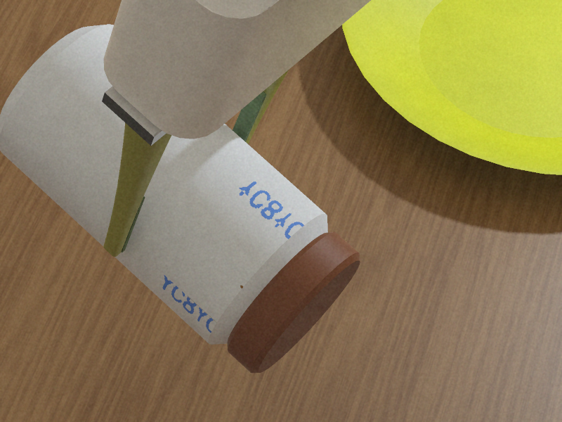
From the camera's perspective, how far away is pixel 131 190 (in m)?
0.635

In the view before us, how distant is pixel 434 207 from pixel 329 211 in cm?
4.8

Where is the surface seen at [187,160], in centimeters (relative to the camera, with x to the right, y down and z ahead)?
(-3.3, -1.8, 67.6)

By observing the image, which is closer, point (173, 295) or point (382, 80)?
point (173, 295)

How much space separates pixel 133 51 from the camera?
1.852 feet

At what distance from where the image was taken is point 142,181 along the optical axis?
0.629m

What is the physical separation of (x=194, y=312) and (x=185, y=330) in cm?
13.2

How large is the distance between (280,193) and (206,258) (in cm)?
3.6

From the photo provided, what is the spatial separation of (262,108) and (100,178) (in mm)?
64

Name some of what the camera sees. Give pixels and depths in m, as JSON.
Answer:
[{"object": "jar", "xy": [191, 213], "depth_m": 0.671}]

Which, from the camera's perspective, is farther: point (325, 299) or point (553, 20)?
point (553, 20)

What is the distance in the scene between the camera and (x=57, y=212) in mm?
845

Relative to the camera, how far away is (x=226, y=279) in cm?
66.8

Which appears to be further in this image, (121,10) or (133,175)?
(133,175)

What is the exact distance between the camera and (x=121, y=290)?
0.821 m

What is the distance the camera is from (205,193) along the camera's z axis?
67.2 centimetres

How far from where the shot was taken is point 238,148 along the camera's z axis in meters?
0.688

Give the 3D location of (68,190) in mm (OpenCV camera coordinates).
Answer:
(-75, -7, 688)
